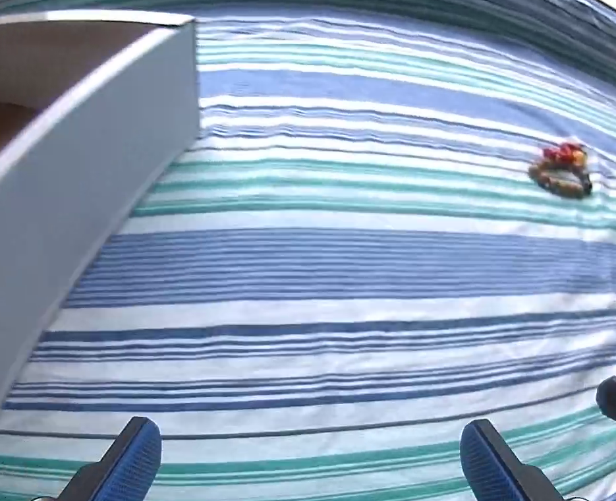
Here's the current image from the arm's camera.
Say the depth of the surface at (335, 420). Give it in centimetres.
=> 18.6cm
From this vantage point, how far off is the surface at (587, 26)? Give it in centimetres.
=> 51.1cm
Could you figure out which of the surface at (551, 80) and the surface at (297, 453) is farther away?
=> the surface at (551, 80)
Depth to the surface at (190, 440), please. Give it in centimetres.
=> 17.2cm
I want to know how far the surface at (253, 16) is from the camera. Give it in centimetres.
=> 44.6cm
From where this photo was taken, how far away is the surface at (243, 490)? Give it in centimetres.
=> 16.1cm
